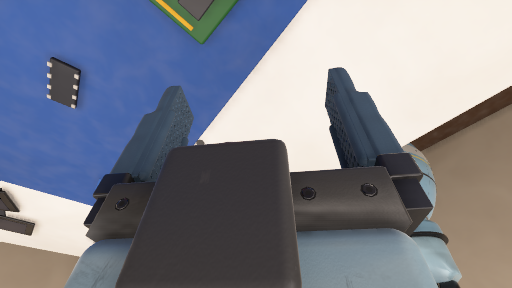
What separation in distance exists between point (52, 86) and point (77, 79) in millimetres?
51

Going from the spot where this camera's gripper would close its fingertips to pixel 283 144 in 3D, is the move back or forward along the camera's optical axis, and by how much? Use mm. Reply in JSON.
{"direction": "back", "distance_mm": 99}

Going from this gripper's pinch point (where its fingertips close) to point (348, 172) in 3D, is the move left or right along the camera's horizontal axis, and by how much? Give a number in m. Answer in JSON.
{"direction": "right", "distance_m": 0.030}

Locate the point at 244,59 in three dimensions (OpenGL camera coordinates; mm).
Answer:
(-17, 128, -342)

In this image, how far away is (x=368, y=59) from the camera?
1.137 ft

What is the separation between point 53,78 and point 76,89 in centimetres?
3.4

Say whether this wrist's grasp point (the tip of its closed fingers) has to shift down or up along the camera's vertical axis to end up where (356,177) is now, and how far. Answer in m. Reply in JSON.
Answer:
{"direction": "down", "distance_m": 0.044}

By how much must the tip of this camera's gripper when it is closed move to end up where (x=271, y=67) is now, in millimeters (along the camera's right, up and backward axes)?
(25, 88, -204)

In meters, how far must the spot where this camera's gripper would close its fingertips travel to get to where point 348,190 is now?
0.103

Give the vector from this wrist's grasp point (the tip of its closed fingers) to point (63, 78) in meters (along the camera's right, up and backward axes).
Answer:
(-0.307, 0.071, -0.207)

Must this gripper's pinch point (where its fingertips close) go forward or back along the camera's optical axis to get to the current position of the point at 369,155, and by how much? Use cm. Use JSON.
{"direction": "back", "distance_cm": 6.6}

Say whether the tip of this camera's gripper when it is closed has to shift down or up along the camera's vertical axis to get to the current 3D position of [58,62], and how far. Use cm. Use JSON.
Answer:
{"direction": "up", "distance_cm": 9.0}

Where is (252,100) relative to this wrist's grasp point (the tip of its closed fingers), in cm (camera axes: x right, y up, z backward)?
(-0.6, 4.4, -25.0)

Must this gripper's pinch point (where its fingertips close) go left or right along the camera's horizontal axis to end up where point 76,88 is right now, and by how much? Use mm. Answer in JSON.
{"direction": "left", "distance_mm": 294}

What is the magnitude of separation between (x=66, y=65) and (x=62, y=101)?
0.265 feet

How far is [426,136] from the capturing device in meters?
1.485

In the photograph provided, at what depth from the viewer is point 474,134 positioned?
1.373 metres

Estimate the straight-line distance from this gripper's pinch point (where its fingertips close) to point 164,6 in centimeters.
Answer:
22.0

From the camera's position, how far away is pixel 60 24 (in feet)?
1.019

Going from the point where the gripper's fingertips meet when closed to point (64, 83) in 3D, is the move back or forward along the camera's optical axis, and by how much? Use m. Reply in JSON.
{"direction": "forward", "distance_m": 0.213}
